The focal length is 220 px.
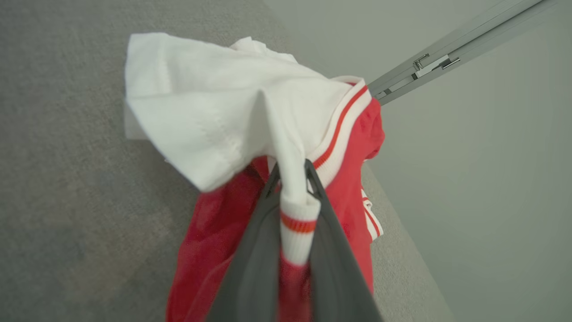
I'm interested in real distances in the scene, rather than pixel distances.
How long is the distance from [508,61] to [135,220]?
0.574 metres

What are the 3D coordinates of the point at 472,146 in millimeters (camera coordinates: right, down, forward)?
(397, -18, 453)

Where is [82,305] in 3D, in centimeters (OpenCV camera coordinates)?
(-8.1, 6.1, 8.1)

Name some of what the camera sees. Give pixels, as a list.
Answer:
- red-and-white jersey [214,116]

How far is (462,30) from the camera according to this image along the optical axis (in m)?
0.381

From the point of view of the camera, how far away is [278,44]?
25.9cm

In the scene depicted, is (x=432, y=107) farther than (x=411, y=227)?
No

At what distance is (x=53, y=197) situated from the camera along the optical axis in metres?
0.089

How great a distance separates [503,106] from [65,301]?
2.005 ft

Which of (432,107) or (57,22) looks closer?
(57,22)

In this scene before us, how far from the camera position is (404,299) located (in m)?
0.200

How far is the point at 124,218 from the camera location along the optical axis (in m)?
0.101

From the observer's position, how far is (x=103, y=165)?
105mm

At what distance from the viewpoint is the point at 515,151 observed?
412 millimetres

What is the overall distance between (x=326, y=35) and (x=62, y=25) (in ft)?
1.619

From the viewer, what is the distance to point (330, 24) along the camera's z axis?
1.616ft

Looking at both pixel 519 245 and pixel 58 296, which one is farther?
pixel 519 245
